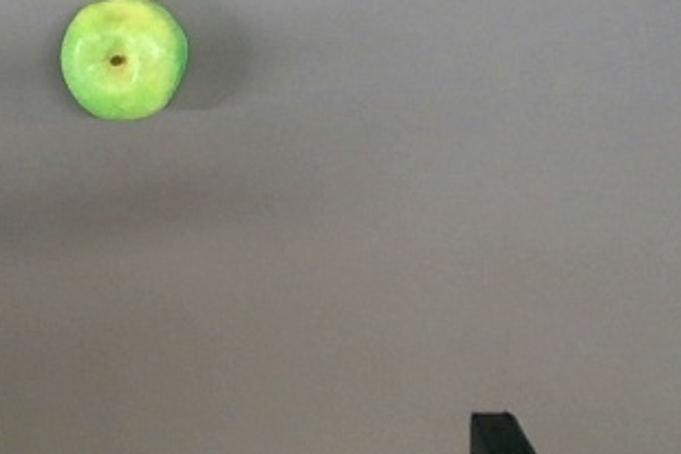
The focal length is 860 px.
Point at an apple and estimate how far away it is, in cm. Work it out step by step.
Position in the image: (122, 49)
Edges: (60, 58), (186, 58)
Span in the image = 186 - 60 = 126 px
Real span: about 7.7 cm
Distance from the camera = focal length * real span / span in the image = 860 * 7.7 / 126 = 52.6 cm
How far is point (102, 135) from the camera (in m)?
0.605
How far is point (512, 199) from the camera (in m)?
0.614
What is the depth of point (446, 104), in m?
0.598
